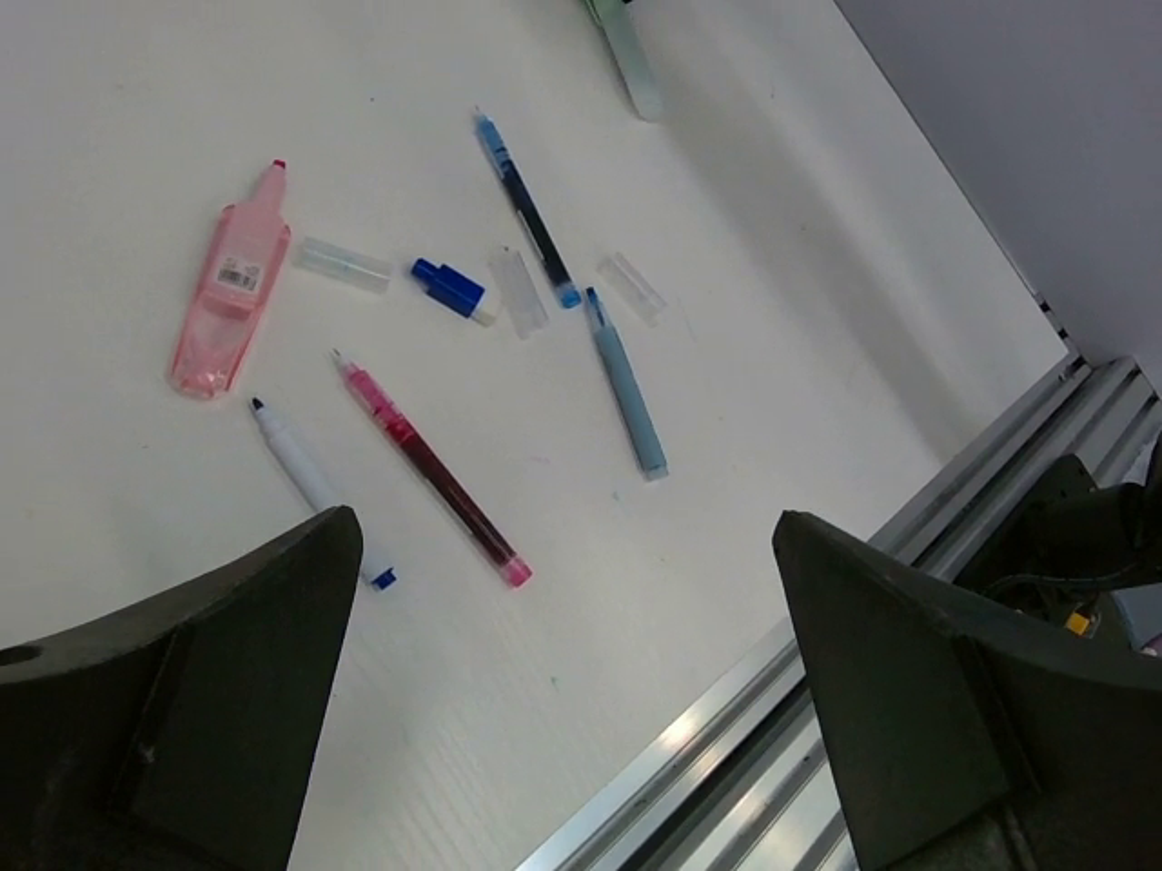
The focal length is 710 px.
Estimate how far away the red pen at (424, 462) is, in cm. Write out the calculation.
Physical span ≈ 12.3 cm
Edges: (336, 353), (524, 584)
Apparent span = √((524 - 336)² + (584 - 353)²) = 298 px
Distance from the camera = focal length × physical span / apparent span = 710 × 12.3 / 298 = 29.3 cm
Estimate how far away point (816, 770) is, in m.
0.331
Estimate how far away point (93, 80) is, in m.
0.285
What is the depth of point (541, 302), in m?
0.353
